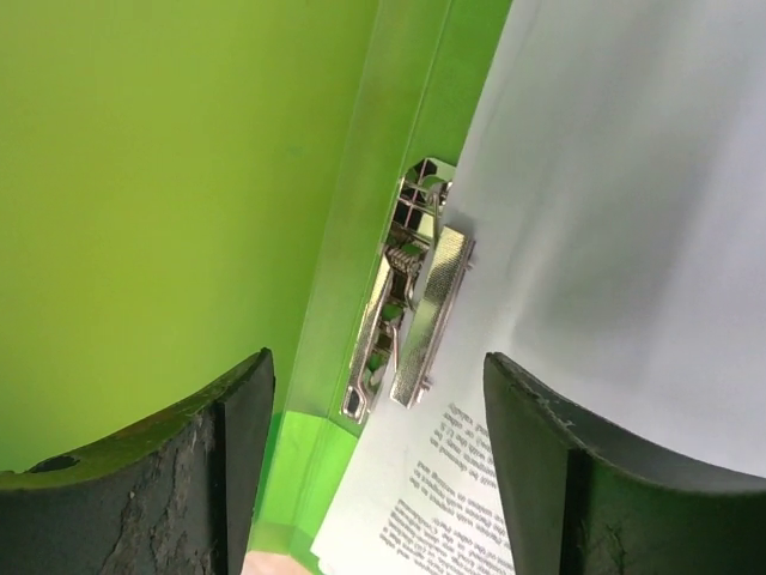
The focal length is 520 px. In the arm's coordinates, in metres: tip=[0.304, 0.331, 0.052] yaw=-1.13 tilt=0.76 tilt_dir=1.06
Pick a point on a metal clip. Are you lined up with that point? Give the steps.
Metal clip: pixel (409, 319)
Spot straight below the gripper: (427, 328)
Gap right in the picture: about -0.007 m
Gap up in the picture: about 0.002 m
Picture right, in the arm's axes = (cos(yaw), sin(yaw)) = (cos(-1.13), sin(-1.13)) = (0.427, -0.904)
Picture up, in the arm's axes = (-sin(yaw), cos(yaw)) = (0.904, 0.427)
Move = gap right * picture right + gap up * picture up = -0.007 * (0.427, -0.904) + 0.002 * (0.904, 0.427) = (-0.001, 0.007) m
New position = tip + move = (0.304, 0.331) + (-0.001, 0.007) = (0.303, 0.338) m
Distance to move = sqrt((-0.001)^2 + 0.007^2) = 0.007 m
Lined up (within 0.02 m)? 0.007 < 0.02, so yes
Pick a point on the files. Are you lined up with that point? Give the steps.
Files: pixel (662, 216)
Spot straight below the gripper: (427, 328)
Gap right in the picture: about 0.067 m
Gap up in the picture: about 0.044 m
Picture right, in the arm's axes = (cos(yaw), sin(yaw)) = (cos(-1.13), sin(-1.13)) = (0.427, -0.904)
Picture up, in the arm's axes = (-sin(yaw), cos(yaw)) = (0.904, 0.427)
Move = gap right * picture right + gap up * picture up = 0.067 * (0.427, -0.904) + 0.044 * (0.904, 0.427) = (0.068, -0.042) m
New position = tip + move = (0.304, 0.331) + (0.068, -0.042) = (0.372, 0.289) m
Distance to move = sqrt(0.068^2 + (-0.042)^2) = 0.080 m
Lined up (within 0.02 m)? 0.080 >= 0.02, so no
